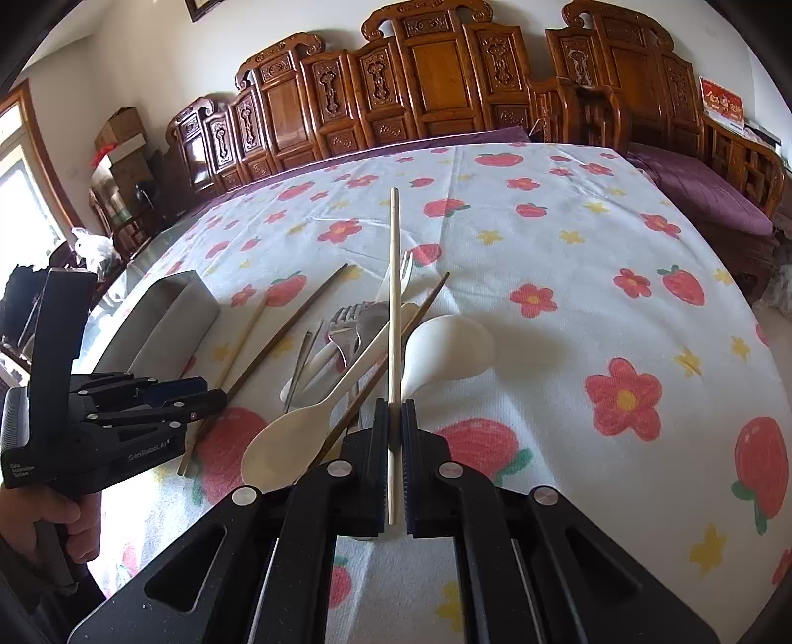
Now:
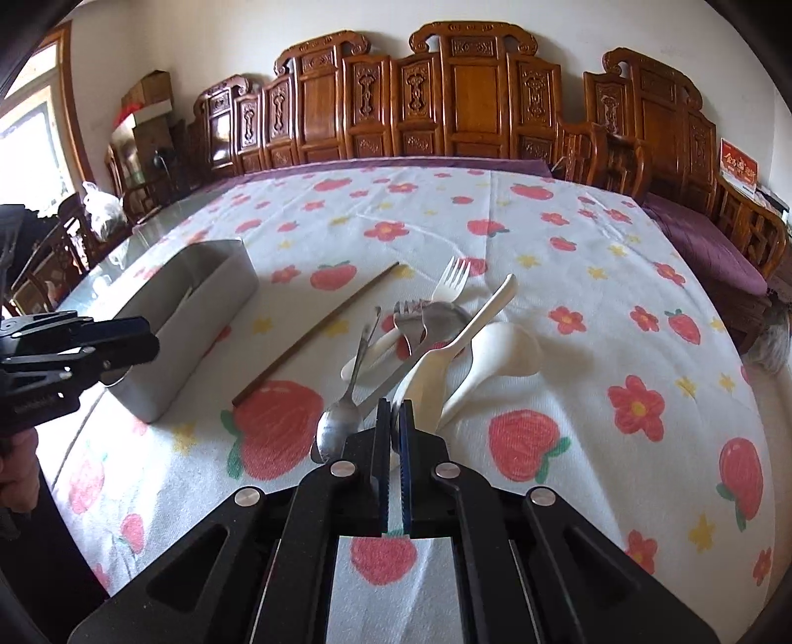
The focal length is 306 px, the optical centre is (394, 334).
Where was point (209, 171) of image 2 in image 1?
[193, 194]
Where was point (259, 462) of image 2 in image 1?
[216, 489]
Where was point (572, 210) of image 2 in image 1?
[543, 172]
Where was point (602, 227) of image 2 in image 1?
[578, 184]
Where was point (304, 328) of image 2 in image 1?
[254, 350]
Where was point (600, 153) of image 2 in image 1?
[571, 107]
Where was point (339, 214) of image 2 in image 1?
[297, 221]
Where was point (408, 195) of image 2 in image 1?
[366, 188]
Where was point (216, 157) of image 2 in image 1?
[196, 180]
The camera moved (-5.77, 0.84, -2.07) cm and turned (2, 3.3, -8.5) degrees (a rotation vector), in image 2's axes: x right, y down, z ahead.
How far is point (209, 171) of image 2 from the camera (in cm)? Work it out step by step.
Same point in image 1: (193, 194)
Lens distortion: too large to triangulate
Estimated depth ~ 144.3 cm
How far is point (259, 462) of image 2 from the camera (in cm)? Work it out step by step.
Same point in image 1: (216, 489)
Lens distortion: too large to triangulate
Estimated depth ~ 17.2 cm
